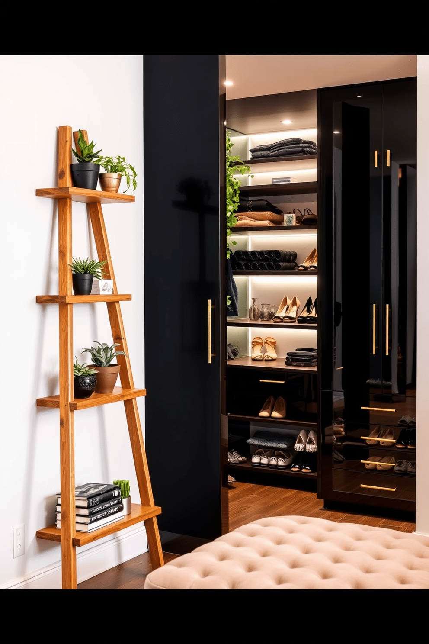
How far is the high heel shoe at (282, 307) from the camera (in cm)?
466.4
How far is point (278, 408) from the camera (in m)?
4.492
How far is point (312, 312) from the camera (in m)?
4.426
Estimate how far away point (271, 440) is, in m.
4.625
